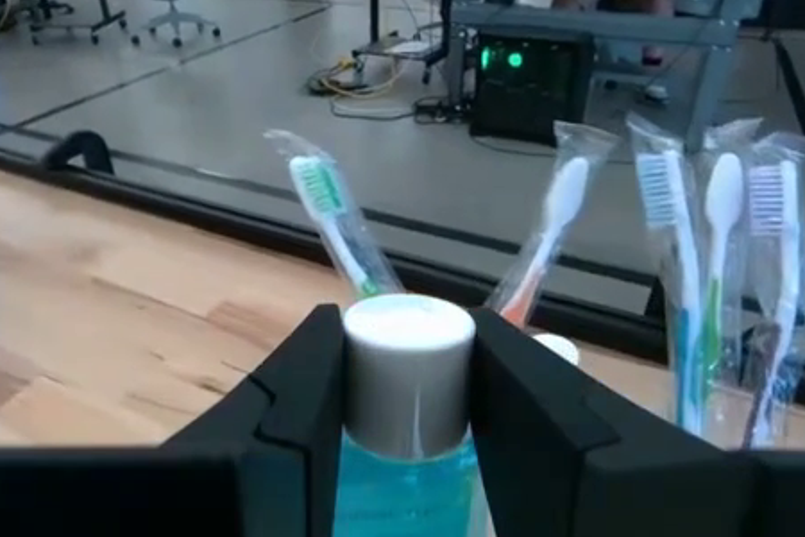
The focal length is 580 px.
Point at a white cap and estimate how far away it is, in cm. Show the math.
Position in the image: (410, 330)
Opposite edges: (409, 294), (409, 459)
Span in pixels = 459 - 294 = 165 px
Actual span ≈ 2.7 cm
Depth = focal length · actual span / span in pixels = 580 · 2.7 / 165 = 9.5 cm
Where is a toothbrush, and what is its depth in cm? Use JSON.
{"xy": [657, 167], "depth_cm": 25.2}
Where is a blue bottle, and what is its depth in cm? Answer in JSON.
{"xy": [410, 503], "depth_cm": 10.3}
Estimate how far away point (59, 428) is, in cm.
33.9
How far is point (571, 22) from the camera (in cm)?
257.9
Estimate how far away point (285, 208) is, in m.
2.310
